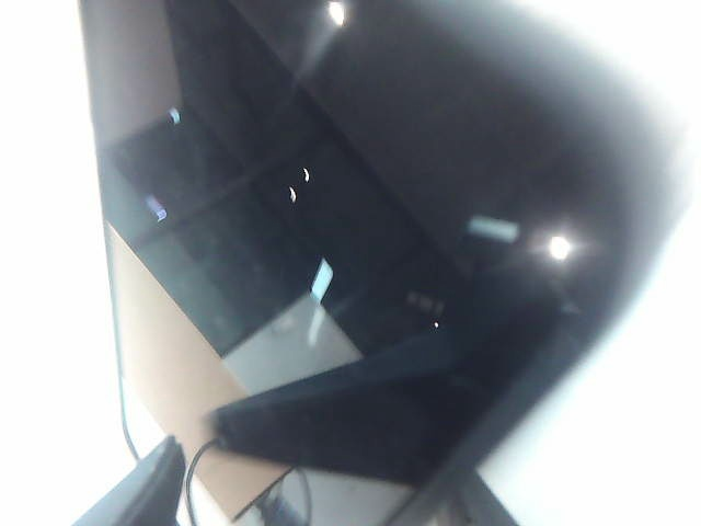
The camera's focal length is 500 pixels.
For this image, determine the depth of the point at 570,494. Approx. 10.6 cm.
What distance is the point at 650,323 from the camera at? Approx. 9.7 cm.
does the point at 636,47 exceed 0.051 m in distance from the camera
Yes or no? Yes.
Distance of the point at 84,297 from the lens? Approx. 21.9 cm.
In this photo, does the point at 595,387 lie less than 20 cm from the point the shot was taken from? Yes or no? Yes.
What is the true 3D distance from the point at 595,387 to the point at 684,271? Approx. 2.9 cm.
